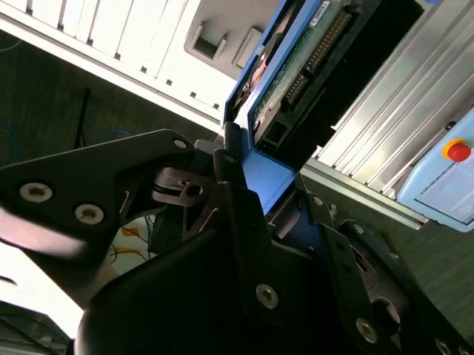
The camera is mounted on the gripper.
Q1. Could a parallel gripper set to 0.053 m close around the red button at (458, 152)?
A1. yes

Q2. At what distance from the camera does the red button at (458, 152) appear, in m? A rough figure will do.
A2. approx. 0.45 m

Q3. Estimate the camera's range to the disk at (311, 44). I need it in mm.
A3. approx. 121 mm

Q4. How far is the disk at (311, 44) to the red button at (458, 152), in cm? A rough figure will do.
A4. approx. 45 cm

